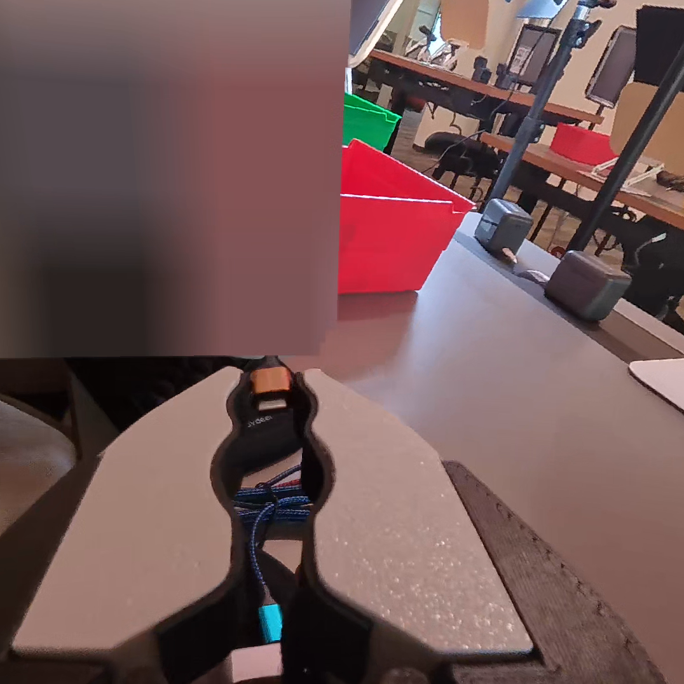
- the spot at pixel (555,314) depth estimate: 67.5 cm.
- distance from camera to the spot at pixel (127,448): 9.1 cm.
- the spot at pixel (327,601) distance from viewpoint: 6.6 cm.
